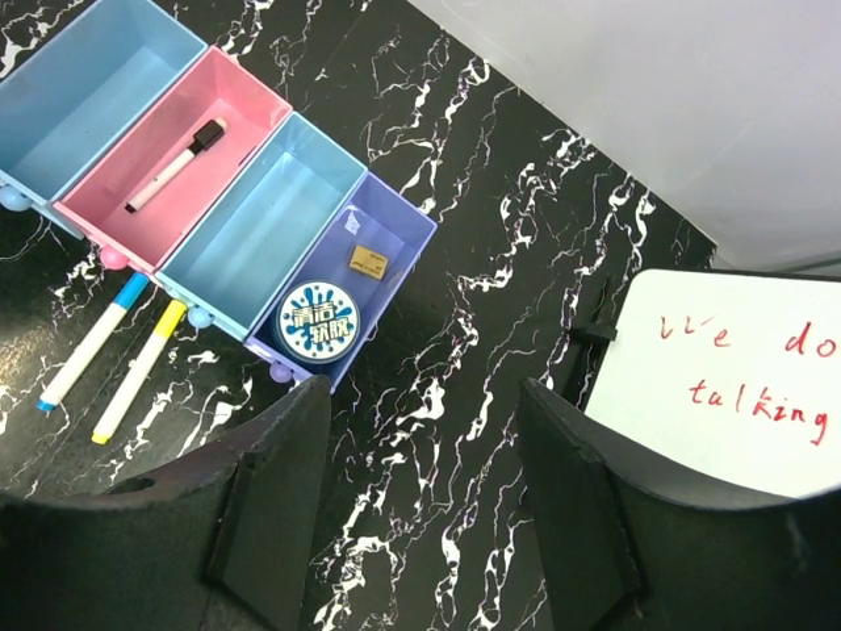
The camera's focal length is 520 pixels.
**How far forward until the jaws are level with the blue-capped marker at (x=109, y=321) (inches)? Leave out the unit.**
7.1

**How far forward until the jaws are level with the end light blue bin at (x=71, y=101) (inches)? Leave out the unit.**
12.3

**left or right of the jaws: the blue-capped marker at (x=109, y=321)**
left

**The end light blue bin at (x=71, y=101) is on the left or the right of the end effector?**
left

